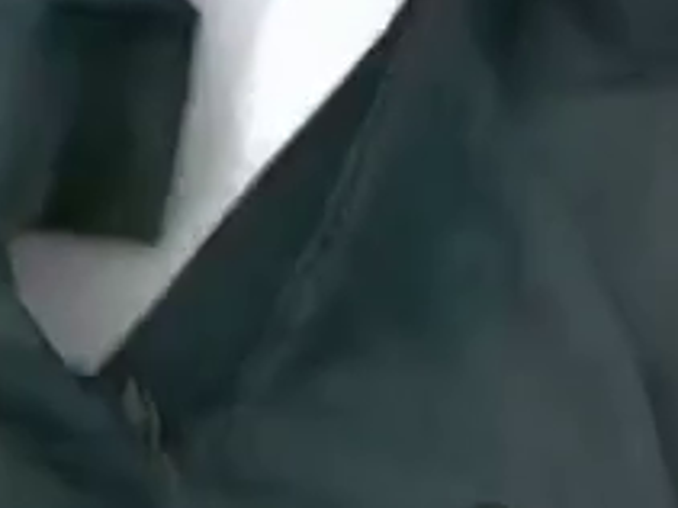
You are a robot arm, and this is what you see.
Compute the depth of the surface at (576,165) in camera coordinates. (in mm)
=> 482 millimeters
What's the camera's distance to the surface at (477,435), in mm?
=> 420 millimeters
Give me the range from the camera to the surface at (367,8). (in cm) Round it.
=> 54 centimeters
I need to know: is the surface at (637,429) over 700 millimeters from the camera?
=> no
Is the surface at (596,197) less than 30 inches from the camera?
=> yes
